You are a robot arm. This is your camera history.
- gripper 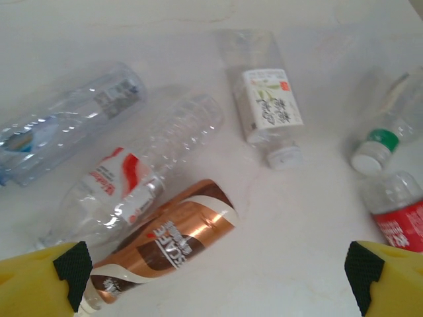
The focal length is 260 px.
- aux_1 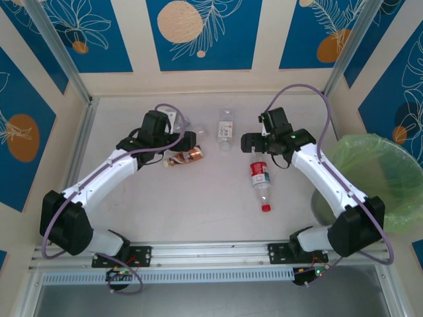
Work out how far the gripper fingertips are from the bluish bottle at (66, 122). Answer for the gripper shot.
218 mm
